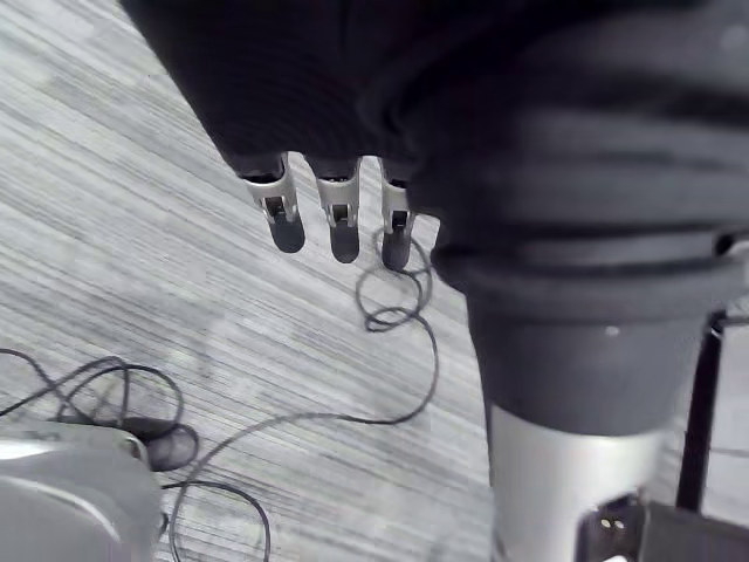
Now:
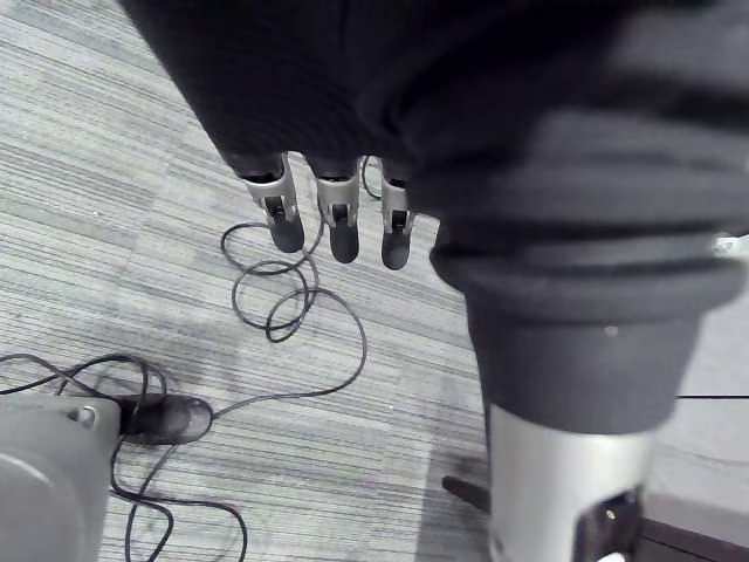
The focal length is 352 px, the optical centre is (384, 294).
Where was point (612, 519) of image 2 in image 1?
on the gripper
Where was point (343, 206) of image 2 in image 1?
on the gripper
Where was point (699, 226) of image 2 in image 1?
on the gripper
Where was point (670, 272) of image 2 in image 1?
on the gripper
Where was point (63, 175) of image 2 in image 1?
hidden
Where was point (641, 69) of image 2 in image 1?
on the gripper
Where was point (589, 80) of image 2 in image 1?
on the gripper
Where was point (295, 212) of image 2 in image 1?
on the gripper
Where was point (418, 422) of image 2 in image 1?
hidden
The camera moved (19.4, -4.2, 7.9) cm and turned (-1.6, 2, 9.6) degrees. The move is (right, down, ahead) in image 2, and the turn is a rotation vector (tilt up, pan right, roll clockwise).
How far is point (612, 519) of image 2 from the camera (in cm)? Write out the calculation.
Match in image 1: it moves with the camera, so can't triangulate
Depth ≈ 6.7 cm
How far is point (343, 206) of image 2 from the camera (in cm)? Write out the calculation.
Match in image 1: it moves with the camera, so can't triangulate
Depth ≈ 14.2 cm
